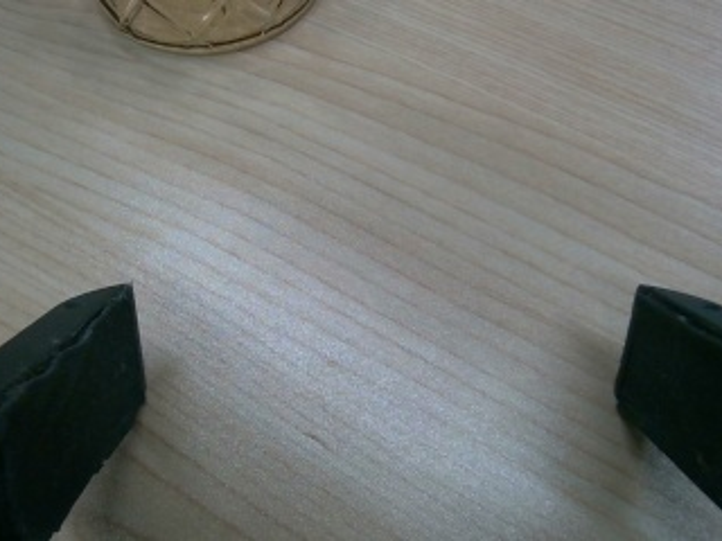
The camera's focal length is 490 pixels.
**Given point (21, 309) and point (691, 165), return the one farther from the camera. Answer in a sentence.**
I'd go with point (691, 165).

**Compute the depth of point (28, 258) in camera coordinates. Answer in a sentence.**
It's 105 millimeters away.

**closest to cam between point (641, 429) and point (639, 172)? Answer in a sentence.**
Pretty sure it's point (641, 429).

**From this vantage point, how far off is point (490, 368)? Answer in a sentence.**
It's 99 millimeters away.

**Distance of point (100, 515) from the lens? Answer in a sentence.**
It's about 83 millimeters away.

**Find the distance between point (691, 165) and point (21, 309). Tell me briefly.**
~159 millimeters

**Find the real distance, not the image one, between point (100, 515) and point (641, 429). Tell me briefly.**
Best guess: 96 millimeters.

